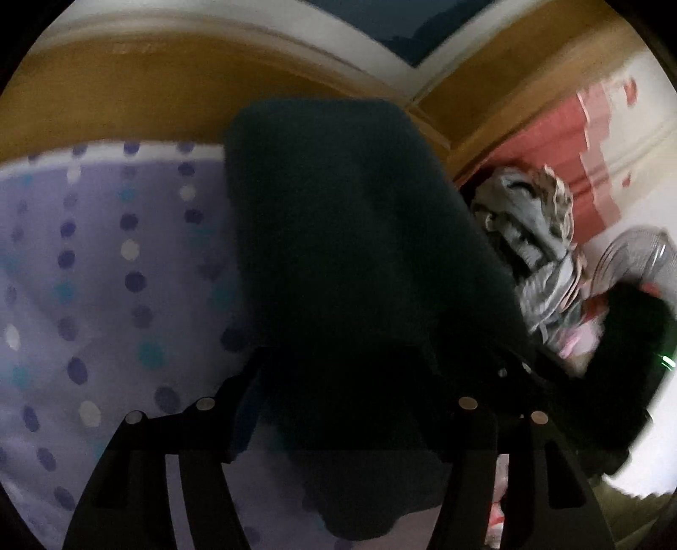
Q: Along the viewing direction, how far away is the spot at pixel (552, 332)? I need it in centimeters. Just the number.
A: 39.5
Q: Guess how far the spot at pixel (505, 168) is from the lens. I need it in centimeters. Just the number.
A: 34.2
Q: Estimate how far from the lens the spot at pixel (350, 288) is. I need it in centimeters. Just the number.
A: 12.9
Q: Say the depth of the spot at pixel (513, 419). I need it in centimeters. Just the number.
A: 6.5
